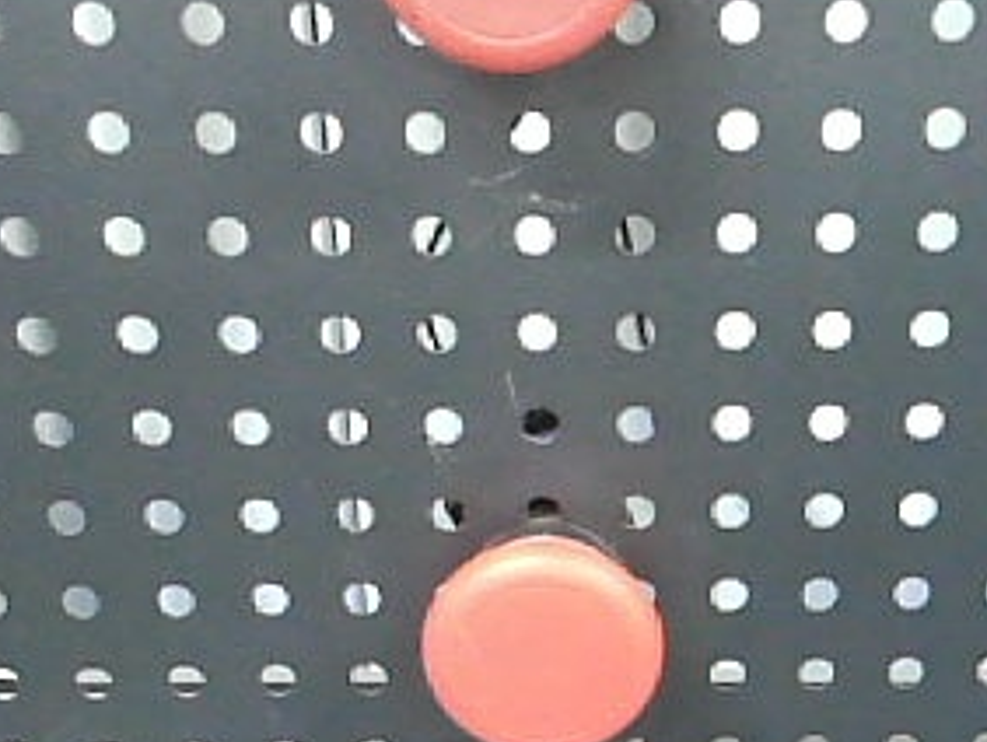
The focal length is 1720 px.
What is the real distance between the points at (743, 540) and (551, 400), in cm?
4.1
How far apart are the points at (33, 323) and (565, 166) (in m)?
0.089
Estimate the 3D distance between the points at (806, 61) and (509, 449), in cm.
7.7
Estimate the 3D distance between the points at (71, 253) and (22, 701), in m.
0.082
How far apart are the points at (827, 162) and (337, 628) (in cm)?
11.4
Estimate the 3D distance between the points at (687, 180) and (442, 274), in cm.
4.1
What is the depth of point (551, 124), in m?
0.261
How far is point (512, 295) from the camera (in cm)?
27.3
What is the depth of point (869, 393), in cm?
28.0
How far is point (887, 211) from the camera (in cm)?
26.8
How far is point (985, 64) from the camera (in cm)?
25.9
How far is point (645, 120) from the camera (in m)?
0.261
